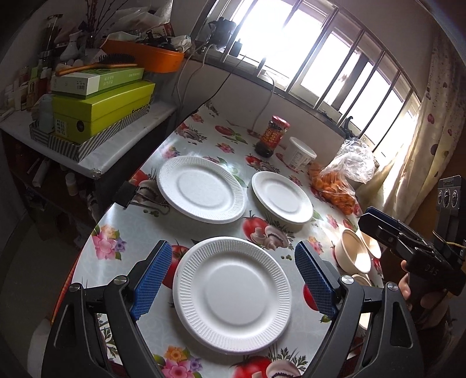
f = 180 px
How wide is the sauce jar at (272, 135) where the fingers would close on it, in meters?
0.059
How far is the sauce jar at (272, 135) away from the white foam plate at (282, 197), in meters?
0.216
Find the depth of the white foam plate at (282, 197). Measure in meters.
0.438
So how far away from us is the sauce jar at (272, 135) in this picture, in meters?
0.535
